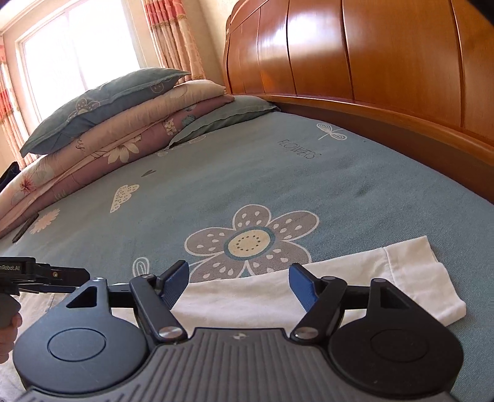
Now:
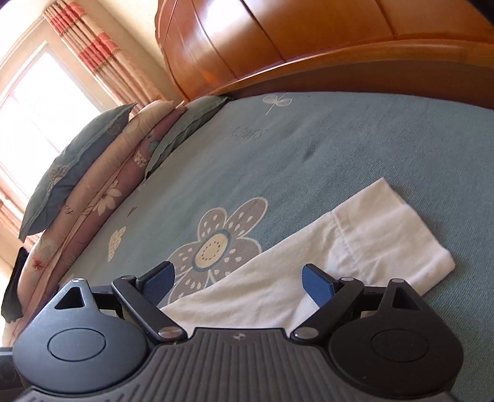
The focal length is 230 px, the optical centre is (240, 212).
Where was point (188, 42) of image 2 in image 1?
[262, 39]
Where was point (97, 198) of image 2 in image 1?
[113, 146]
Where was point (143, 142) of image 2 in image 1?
[180, 112]
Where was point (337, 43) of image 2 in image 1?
[411, 110]
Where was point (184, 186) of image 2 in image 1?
[220, 171]
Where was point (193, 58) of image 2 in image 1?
[259, 56]
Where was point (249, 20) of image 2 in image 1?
[339, 48]
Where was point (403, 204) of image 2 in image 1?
[437, 261]
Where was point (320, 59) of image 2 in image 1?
[392, 115]
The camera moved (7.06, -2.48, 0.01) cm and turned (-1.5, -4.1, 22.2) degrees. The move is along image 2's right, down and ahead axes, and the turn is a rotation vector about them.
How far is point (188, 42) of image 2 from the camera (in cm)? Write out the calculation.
Match in image 1: (262, 39)
Lens distortion: too large to triangulate
Depth by eye ≈ 66.6 cm
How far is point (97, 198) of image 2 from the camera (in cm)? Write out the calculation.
Match in image 1: (113, 146)
Lens distortion: too large to triangulate
Depth by eye ≈ 76.6 cm
